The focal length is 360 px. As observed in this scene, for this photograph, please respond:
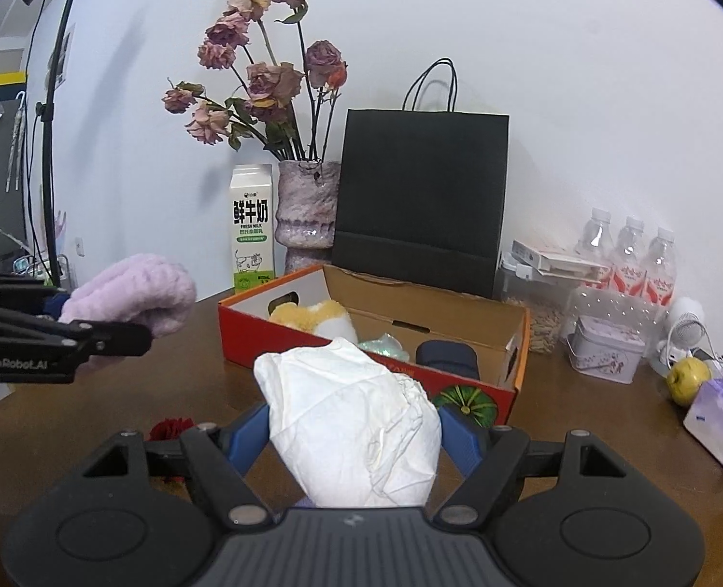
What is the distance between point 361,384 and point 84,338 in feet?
0.448

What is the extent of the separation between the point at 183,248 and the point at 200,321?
1.600 feet

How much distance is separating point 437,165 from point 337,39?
1.218 ft

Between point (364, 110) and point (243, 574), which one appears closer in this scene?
point (243, 574)

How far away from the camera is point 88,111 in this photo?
971 millimetres

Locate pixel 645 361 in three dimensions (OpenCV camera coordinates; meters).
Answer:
(0.478, 0.101, 0.454)

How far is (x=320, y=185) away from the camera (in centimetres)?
55.5

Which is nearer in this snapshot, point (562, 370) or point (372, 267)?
point (562, 370)

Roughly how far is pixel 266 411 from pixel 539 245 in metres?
0.499

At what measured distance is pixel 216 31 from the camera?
1.246ft

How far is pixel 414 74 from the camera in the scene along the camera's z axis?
0.546m

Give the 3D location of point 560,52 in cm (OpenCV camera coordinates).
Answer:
(32.7, -40.9, 42.6)

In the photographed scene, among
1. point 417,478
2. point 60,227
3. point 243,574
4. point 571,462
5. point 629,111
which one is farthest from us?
point 60,227

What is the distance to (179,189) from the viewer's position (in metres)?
0.854

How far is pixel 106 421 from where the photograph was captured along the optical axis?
10.77 inches

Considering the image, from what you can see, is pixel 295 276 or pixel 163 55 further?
pixel 163 55

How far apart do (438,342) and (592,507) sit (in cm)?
38.0

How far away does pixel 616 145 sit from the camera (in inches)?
17.09

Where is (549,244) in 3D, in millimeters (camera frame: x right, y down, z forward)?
(310, -85, 533)

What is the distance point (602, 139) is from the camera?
44.4 centimetres

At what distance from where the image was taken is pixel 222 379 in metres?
0.372

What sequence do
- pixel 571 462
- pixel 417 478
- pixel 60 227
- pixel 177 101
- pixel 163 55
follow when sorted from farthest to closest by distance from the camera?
pixel 60 227 → pixel 163 55 → pixel 177 101 → pixel 417 478 → pixel 571 462

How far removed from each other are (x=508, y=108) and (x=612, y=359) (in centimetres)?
41.8
